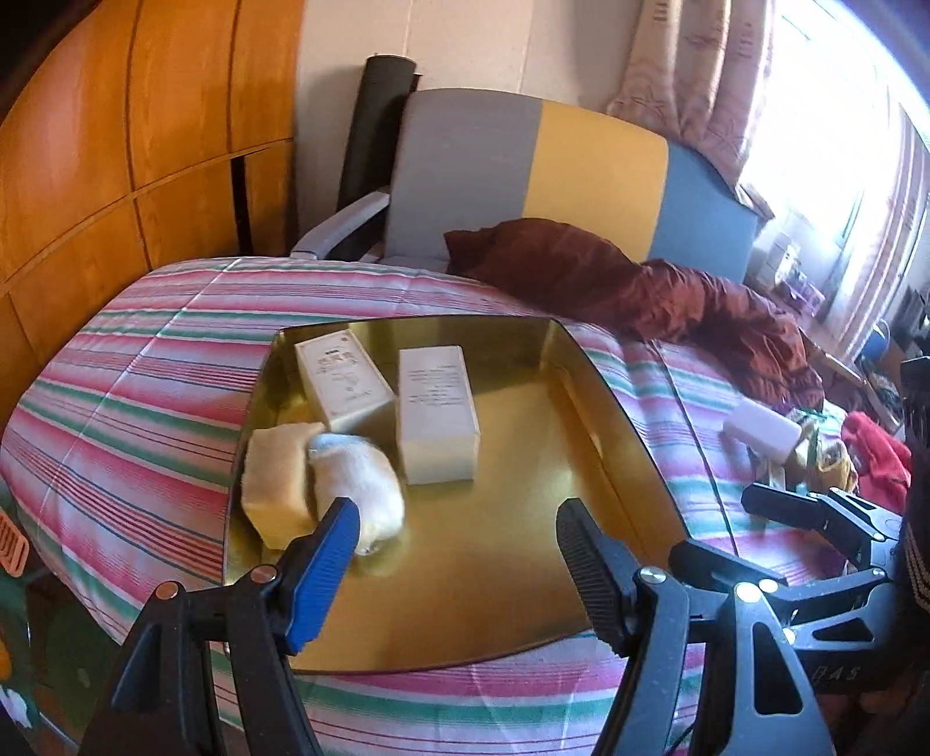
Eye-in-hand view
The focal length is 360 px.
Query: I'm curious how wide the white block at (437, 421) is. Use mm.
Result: Around 51mm.
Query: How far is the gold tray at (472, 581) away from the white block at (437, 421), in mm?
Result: Around 108mm.
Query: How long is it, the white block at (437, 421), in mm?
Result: Around 105mm.
